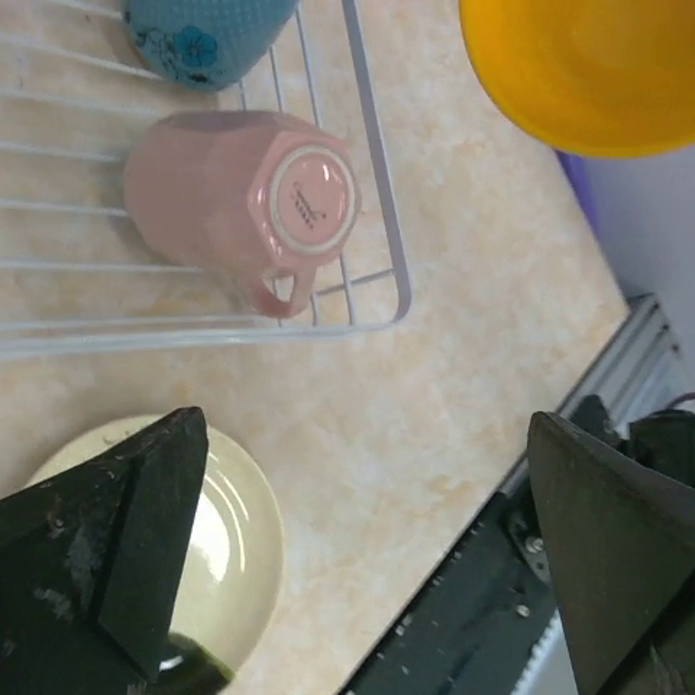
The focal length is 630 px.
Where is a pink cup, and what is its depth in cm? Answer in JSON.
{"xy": [246, 196], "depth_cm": 25.9}
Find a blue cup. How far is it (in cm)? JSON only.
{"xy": [207, 29], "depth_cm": 32.8}
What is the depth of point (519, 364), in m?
0.57
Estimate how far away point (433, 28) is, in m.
0.59
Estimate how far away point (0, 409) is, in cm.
30.1
